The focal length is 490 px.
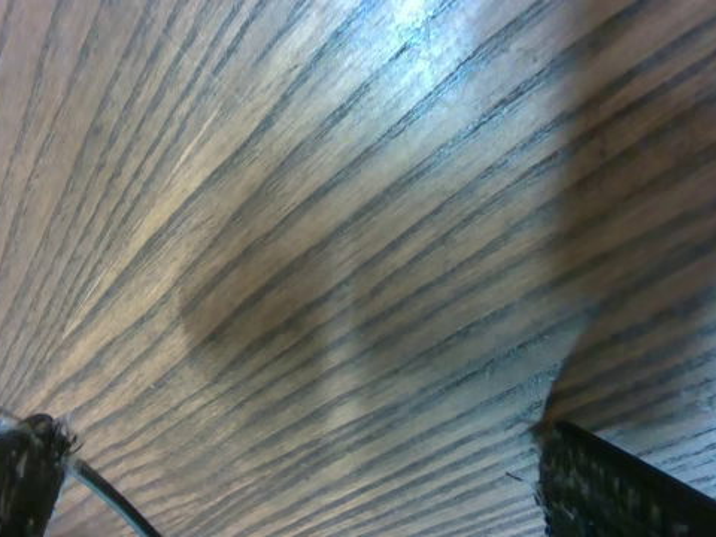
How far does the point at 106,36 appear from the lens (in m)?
0.10

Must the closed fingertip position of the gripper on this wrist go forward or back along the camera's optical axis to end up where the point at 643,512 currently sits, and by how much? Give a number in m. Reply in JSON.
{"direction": "back", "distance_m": 0.021}

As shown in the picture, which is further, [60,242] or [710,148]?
[60,242]

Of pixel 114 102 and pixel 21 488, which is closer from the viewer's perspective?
pixel 21 488

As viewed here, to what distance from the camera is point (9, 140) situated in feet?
0.39

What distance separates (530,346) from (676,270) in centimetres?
2.7

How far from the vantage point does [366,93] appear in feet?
0.29

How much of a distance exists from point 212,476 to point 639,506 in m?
0.12

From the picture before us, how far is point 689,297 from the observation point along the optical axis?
0.09 m

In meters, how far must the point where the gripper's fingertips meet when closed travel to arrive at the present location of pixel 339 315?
0.03

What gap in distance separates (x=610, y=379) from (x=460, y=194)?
0.149 feet

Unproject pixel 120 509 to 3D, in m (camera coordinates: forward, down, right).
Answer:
(0.175, 0.092, -0.090)

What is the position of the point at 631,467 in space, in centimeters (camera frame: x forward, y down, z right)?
(7.7, 3.0, 4.1)

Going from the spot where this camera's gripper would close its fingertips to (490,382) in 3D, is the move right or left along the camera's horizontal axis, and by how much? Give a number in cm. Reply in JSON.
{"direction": "right", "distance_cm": 3.7}

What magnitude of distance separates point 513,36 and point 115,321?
4.73 inches

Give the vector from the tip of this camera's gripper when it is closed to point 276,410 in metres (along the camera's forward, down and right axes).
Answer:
(0.033, 0.003, -0.012)

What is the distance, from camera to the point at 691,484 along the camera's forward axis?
0.10 m

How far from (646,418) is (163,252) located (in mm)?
110

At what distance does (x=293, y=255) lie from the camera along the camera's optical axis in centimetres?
10.6

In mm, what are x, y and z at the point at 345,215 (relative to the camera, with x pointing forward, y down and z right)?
(98, -11, -3)

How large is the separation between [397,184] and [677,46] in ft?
0.15

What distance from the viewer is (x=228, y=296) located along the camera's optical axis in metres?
0.12

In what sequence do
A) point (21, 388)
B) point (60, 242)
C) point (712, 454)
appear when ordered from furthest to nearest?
point (21, 388), point (60, 242), point (712, 454)

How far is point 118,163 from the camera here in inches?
4.33

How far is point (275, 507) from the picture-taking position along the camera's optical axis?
14.4cm

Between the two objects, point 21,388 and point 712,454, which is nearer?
point 712,454

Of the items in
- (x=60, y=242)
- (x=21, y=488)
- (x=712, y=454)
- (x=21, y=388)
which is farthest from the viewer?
(x=21, y=388)
